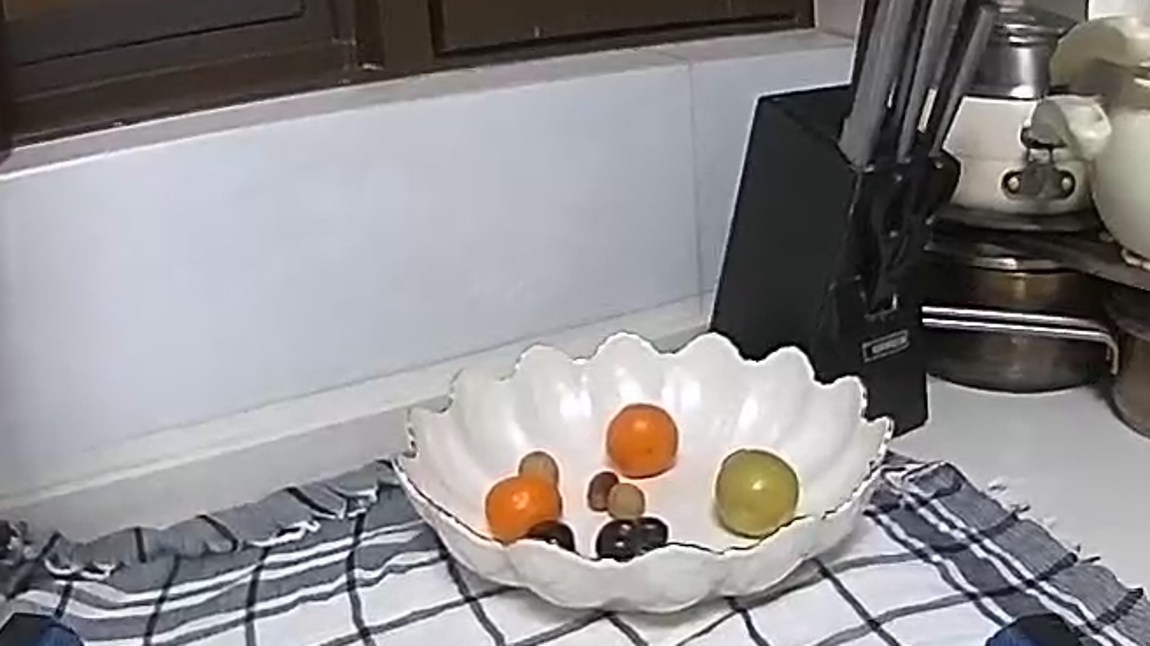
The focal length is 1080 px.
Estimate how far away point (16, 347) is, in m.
0.624
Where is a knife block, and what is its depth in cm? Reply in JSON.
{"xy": [804, 242], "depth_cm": 68.6}
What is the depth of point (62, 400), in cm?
64.7
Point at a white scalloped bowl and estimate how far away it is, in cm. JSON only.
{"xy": [550, 400], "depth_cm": 72.6}
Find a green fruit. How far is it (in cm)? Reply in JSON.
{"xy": [755, 496], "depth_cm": 59.1}
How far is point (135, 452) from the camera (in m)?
0.678
